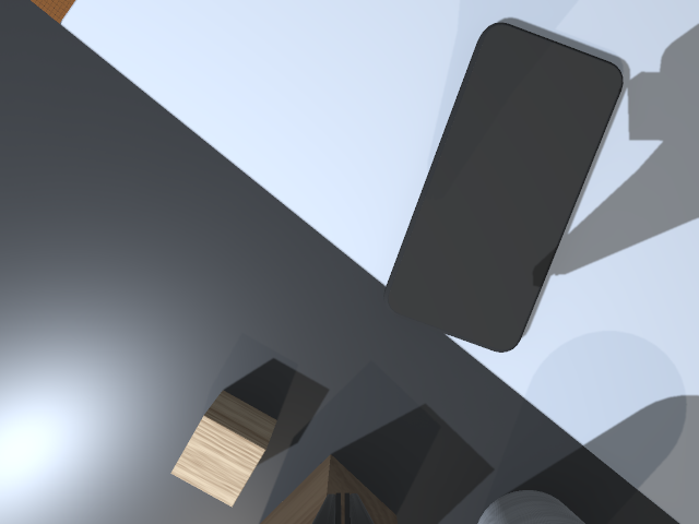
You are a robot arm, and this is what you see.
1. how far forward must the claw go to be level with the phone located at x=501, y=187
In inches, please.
3.5
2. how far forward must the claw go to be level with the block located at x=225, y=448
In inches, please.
3.0
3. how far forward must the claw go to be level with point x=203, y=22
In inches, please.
3.8
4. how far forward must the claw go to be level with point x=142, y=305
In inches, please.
4.2
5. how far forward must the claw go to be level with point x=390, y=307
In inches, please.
3.7
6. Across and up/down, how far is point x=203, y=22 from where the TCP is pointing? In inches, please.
left: 2.7, up: 7.5
